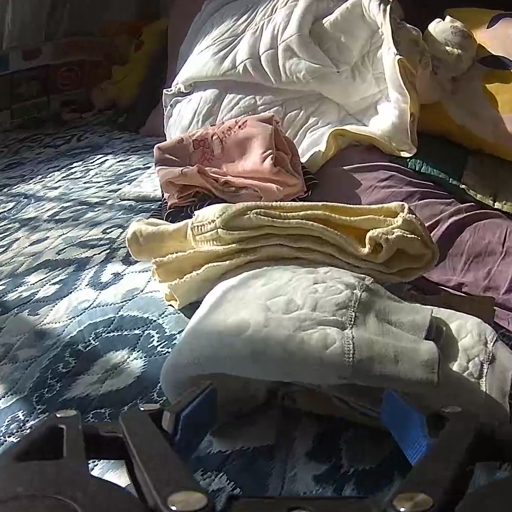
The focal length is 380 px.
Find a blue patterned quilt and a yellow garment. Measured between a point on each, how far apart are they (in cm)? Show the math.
Blue patterned quilt: at (18, 279), depth ≈ 38.8 cm
Yellow garment: at (284, 243), depth ≈ 31.1 cm
Gap in the image plane ≈ 34.6 cm
Depth gap = 38.8 - 31.1 = 7.7 cm
Distance = √(gap in the image plane² + depth gap²) = √(34.6² + 7.7²) = 35.4 cm
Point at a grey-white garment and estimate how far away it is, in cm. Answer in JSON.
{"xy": [325, 325], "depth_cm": 24.2}
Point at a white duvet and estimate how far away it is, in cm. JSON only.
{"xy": [289, 63], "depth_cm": 52.9}
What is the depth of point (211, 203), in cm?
44.6
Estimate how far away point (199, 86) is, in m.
0.61
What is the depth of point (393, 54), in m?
0.42
